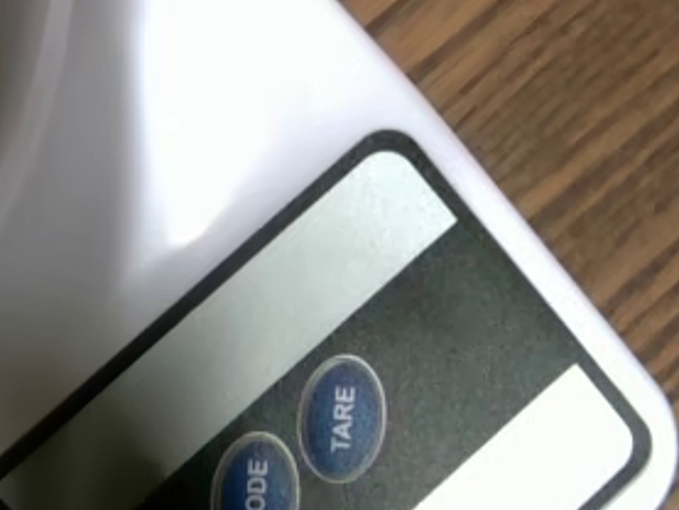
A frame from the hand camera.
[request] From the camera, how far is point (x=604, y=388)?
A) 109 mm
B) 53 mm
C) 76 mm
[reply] A
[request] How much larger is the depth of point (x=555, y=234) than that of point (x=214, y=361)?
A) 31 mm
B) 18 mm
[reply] A
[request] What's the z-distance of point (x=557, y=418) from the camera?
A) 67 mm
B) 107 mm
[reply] B
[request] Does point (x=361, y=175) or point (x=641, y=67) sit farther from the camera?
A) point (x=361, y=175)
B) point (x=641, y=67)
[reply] B
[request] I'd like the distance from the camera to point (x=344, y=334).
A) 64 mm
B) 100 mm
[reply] B
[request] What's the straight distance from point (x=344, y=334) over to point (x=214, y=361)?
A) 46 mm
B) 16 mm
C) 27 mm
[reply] B
